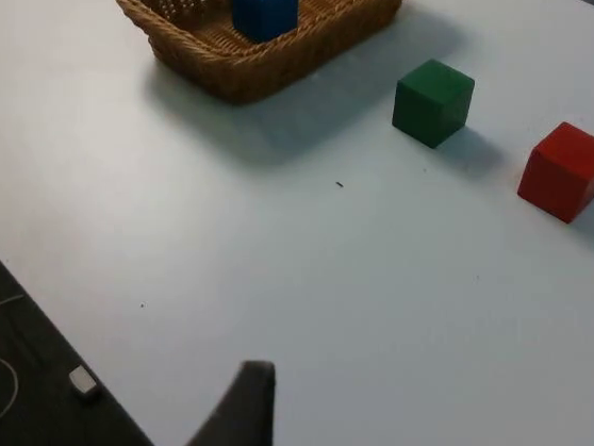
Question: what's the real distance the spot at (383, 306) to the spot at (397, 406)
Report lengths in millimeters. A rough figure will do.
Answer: Around 79 mm.

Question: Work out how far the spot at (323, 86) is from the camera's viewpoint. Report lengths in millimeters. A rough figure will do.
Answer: Around 655 mm.

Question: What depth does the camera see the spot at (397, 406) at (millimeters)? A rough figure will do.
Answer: Around 421 mm.

